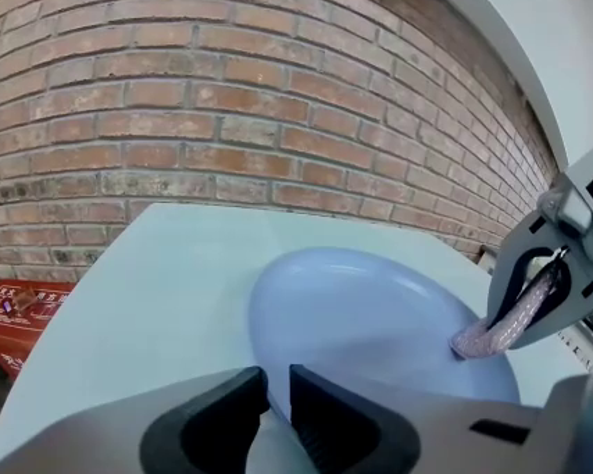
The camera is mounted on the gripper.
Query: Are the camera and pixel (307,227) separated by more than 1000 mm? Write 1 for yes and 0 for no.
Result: 0
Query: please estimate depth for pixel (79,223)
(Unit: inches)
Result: 12.8
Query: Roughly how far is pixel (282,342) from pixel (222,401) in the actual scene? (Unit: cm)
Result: 8.9
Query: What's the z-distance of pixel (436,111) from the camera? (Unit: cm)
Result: 50.1
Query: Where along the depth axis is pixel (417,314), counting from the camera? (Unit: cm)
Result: 20.8
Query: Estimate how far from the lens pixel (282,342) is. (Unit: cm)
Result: 14.5
